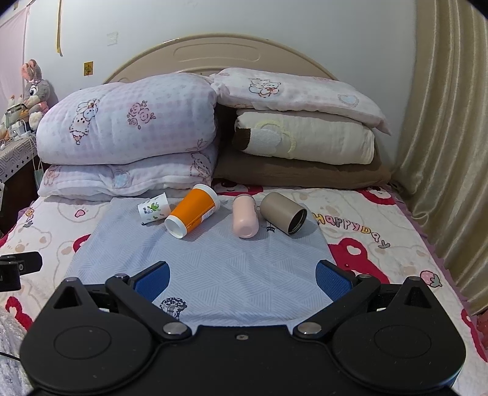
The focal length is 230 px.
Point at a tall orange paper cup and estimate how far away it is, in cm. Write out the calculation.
Location: (200, 202)
Endpoints: (166, 228), (214, 191)
Size in pixels = √((214 − 166)² + (228 − 191)²) = 61 px
Actual size ≈ 15.0 cm
Depth = focal length × actual size / size in pixels = 230 × 15.0 / 61 = 56.6 cm
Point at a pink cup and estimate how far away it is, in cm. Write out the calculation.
Location: (244, 221)
Endpoints: (233, 216), (256, 216)
Size in pixels = 256 − 233 = 23 px
Actual size ≈ 5.6 cm
Depth = focal length × actual size / size in pixels = 230 × 5.6 / 23 = 56.0 cm
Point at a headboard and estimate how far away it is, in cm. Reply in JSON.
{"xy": [204, 54], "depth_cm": 84.6}
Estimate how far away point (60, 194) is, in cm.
59.8
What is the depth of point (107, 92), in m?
0.565
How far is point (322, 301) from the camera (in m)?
0.397
